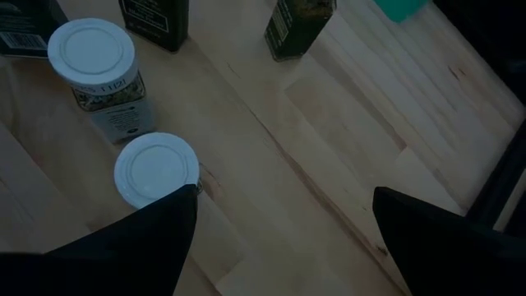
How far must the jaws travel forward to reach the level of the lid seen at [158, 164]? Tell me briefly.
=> Around 4.0 cm to go.
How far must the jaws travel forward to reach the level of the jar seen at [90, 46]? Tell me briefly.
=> Around 6.9 cm to go.
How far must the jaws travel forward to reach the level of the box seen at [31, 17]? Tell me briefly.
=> Around 12.9 cm to go.
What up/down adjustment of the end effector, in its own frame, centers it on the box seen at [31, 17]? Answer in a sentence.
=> Offset is 7.9 cm up.
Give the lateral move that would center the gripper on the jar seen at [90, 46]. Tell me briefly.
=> Around 11.2 cm to the left.
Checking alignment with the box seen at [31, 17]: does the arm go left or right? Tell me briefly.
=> Should be left.
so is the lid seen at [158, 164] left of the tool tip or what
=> Yes
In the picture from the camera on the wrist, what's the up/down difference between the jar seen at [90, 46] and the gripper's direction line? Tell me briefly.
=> Should be 5.8 cm up.
